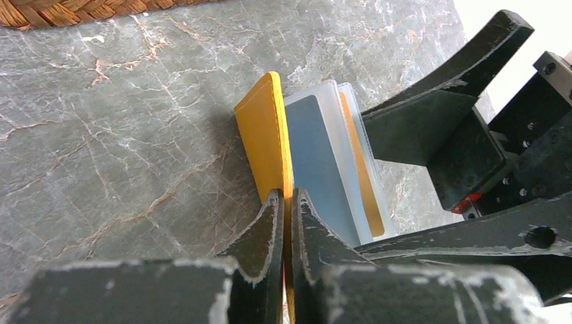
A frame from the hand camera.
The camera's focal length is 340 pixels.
Prompt: Do you think the surface at 512,229 or the surface at 222,25 is closer to the camera?
Response: surface at 512,229

Prompt: What distance is the surface at 218,204 from the camera at? Measure in metres. Just the number.
Response: 0.190

Prompt: hey which is further back, the surface at 359,72 or the surface at 396,135
Response: surface at 359,72

